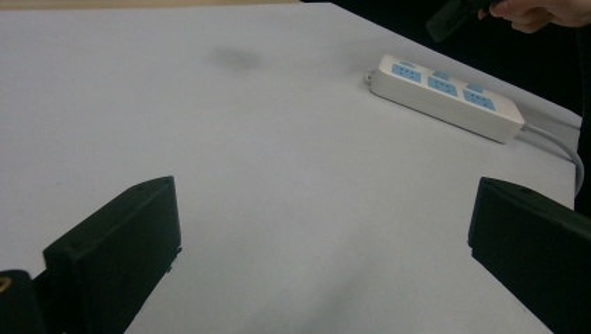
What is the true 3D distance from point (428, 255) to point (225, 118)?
roughly 18.1 centimeters
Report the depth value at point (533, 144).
roughly 35.6 centimeters
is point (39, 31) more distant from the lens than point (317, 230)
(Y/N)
Y
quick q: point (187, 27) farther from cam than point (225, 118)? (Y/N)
Y
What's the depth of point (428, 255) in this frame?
roughly 19.2 centimeters
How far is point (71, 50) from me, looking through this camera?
roughly 26.9 centimeters
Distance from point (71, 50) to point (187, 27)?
roughly 13.6 centimeters
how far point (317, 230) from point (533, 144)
roughly 32.5 centimeters
